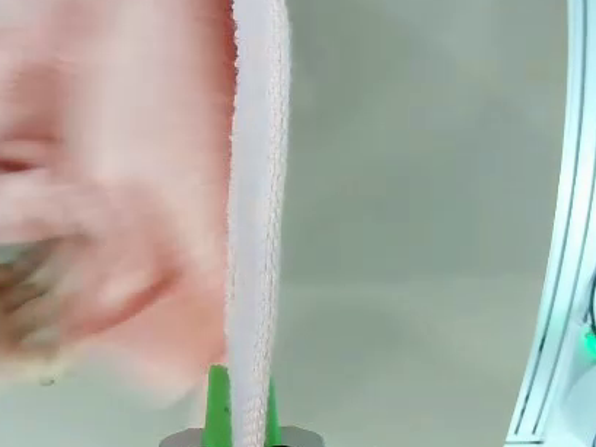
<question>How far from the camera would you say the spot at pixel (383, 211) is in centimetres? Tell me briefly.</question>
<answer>45.9 centimetres.</answer>
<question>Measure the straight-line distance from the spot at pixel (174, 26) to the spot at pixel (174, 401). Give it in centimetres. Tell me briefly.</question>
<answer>Around 35.2 centimetres.</answer>
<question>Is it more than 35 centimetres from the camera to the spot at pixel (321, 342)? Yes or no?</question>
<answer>Yes</answer>
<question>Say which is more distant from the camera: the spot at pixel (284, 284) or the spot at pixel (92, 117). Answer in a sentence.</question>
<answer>The spot at pixel (284, 284) is further away.</answer>
